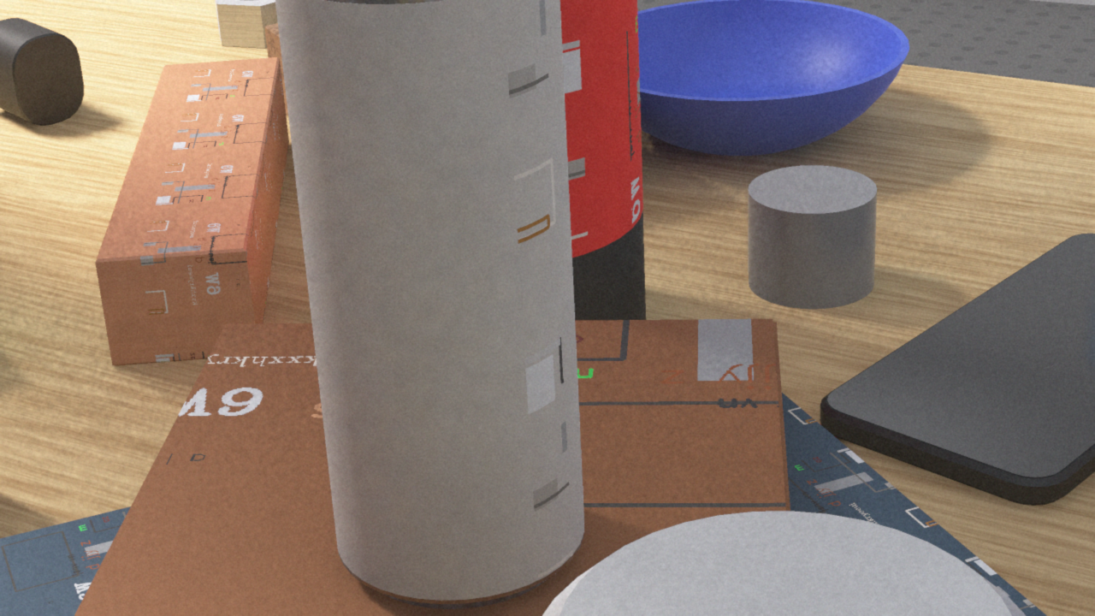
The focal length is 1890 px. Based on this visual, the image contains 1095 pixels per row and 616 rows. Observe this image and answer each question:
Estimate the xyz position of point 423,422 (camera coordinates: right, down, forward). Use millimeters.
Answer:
(-24, 22, 363)

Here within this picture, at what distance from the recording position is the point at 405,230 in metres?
0.346

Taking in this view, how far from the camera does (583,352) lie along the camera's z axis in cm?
48.8

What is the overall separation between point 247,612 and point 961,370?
0.238 m

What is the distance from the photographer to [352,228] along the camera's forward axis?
0.350 m

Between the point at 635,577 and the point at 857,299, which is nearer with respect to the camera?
the point at 635,577

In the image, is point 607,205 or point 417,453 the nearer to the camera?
point 417,453

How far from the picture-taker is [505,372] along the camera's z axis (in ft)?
1.189

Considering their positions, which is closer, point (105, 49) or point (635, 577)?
point (635, 577)

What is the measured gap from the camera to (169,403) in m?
0.562

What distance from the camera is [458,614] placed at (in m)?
0.385

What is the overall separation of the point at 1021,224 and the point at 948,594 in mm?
427

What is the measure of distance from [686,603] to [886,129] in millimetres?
520

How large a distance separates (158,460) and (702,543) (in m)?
0.223

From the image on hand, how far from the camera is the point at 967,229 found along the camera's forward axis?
64.9 centimetres

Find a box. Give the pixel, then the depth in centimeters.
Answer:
(196,212), 60.0 centimeters

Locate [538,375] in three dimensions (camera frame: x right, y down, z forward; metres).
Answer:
(-0.002, 0.013, 0.368)

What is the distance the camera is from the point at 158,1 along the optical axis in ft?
3.129
